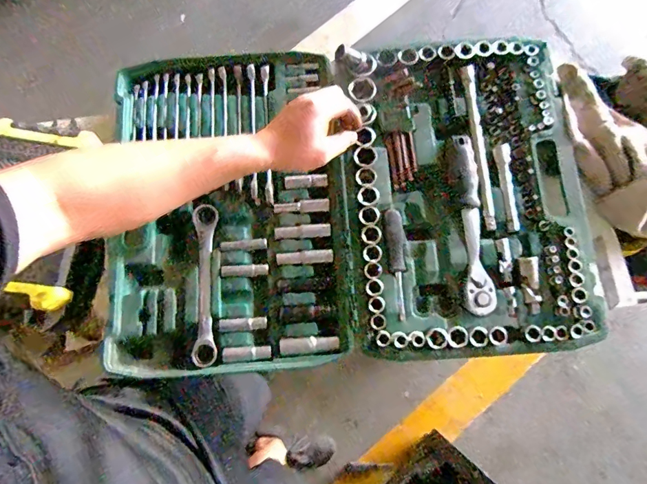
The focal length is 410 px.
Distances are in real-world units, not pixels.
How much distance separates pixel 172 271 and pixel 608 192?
0.616m

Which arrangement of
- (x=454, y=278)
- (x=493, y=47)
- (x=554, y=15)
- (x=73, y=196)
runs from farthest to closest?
(x=554, y=15) → (x=493, y=47) → (x=454, y=278) → (x=73, y=196)

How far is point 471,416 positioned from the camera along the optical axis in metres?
1.362

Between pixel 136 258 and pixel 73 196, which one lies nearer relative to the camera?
pixel 73 196

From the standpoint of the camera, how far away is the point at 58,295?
51.4 cm

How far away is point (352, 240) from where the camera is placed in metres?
0.550

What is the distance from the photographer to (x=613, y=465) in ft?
4.230

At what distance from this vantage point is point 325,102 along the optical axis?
476 mm

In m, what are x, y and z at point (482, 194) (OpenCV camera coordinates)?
(0.219, -0.065, 0.558)

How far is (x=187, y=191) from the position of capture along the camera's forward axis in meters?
0.441

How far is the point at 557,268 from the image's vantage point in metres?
0.534

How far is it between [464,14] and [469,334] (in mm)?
1415

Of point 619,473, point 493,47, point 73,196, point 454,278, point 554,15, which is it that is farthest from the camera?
point 554,15

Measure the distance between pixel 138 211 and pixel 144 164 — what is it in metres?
0.050

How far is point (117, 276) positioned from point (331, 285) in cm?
29.0

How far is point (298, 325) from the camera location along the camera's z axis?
0.544 metres

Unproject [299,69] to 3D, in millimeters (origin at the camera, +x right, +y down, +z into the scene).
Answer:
(-37, -264, 619)

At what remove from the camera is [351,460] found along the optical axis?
49.84 inches

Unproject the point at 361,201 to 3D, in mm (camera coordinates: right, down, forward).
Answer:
(52, -56, 557)

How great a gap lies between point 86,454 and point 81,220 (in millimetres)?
206

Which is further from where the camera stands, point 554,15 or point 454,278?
point 554,15

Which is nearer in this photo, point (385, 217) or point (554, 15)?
point (385, 217)

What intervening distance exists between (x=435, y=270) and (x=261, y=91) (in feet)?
1.191
